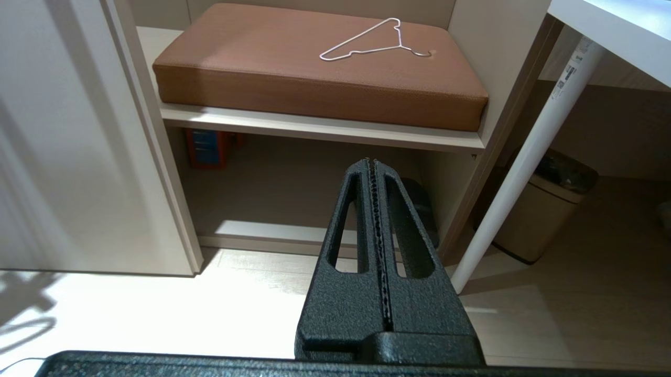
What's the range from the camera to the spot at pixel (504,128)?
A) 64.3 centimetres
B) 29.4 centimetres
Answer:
A
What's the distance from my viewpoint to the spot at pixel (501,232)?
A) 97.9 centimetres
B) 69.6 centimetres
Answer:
A
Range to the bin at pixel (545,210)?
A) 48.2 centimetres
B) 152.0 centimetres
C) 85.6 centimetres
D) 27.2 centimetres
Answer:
C
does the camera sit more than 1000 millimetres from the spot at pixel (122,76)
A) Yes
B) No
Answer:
B
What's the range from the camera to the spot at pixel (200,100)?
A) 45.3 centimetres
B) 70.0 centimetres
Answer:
B
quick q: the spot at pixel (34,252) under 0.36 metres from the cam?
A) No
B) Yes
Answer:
A
